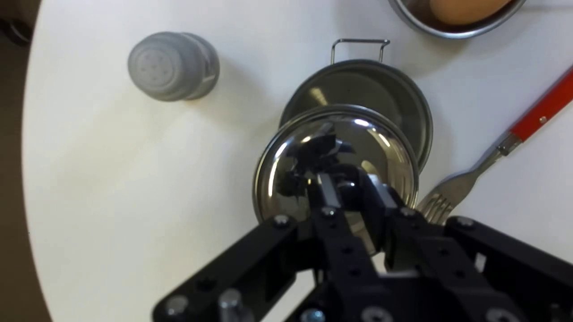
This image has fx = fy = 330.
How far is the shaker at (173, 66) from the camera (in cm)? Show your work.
Physical span ≈ 3.6 cm
Edges: (173, 32), (173, 101)
Apparent span = 101 - 32 = 69 px
Distance = focal length × physical span / apparent span = 330 × 3.6 / 69 = 17.2 cm
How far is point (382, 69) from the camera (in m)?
0.214
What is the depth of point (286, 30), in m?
0.226
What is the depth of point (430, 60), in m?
0.234
